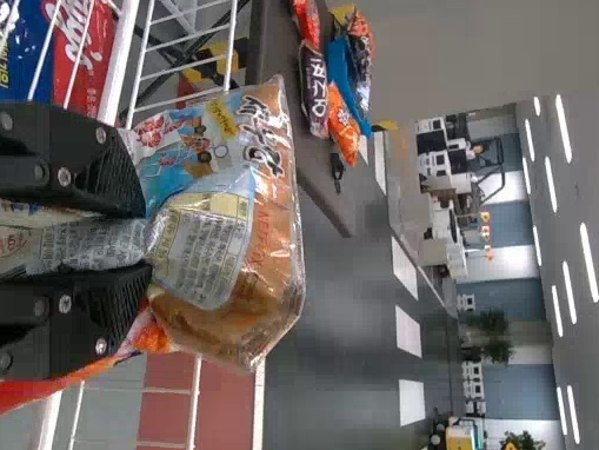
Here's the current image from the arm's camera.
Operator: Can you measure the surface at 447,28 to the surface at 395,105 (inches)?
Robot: 18.3 in
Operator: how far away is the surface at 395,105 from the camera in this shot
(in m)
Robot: 2.161 m
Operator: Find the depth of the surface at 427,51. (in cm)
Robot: 185.3 cm
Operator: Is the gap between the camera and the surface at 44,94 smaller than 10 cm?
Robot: No
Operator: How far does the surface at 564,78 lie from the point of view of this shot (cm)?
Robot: 192.3 cm
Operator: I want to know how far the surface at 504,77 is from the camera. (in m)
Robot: 1.946 m
